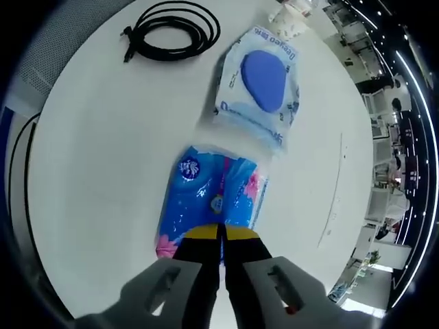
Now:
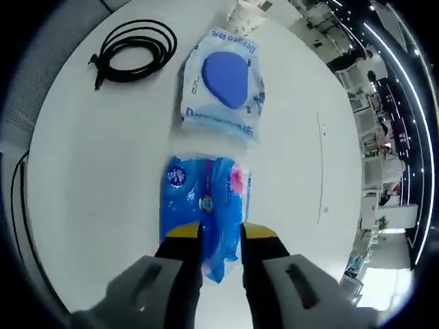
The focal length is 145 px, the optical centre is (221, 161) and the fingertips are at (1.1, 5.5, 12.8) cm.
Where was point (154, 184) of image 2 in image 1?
[165, 173]
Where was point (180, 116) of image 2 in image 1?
[212, 108]
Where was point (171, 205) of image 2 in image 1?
[178, 198]
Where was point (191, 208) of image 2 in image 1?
[199, 205]
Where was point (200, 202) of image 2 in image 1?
[210, 201]
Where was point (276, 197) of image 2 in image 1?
[286, 210]
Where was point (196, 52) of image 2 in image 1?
[238, 46]
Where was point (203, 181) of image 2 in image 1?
[218, 179]
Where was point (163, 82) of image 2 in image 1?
[199, 69]
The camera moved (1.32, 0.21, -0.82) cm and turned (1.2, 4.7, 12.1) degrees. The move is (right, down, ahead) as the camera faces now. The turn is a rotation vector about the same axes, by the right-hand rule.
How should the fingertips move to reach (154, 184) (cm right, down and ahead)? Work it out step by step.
Match in image 1: (165, 173)
Lens distortion: small
With the camera's turn undone = (165, 173) rotated by (-1.2, -4.7, -12.1) degrees = (155, 190)
Disparity in y = 190 − 184 = 6 px, too small to triangulate
Depth by eye ≈ 14.1 cm
Right of the camera ≈ -7.1 cm
Down from the camera ≈ 2.5 cm
From the fingertips = (right, down, depth) − fingertips = (-7.1, 2.5, 14.1) − (1.1, 5.5, 12.8) = (-8.2, -3.0, 1.3) cm
Between the fingers? no
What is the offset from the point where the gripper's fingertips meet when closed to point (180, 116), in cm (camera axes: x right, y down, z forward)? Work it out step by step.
Match in image 1: (212, 108)
Lens distortion: small
With the camera's turn undone = (212, 108) rotated by (-1.2, -4.7, -12.1) degrees = (189, 115)
Disparity in x = 189 − 180 = 9 px, too small to triangulate
Depth by eye ≈ 16.2 cm
Right of the camera ≈ -5.0 cm
Down from the camera ≈ -5.3 cm
From the fingertips = (right, down, depth) − fingertips = (-5.0, -5.3, 16.2) − (1.1, 5.5, 12.8) = (-6.1, -10.8, 3.4) cm
Between the fingers? no
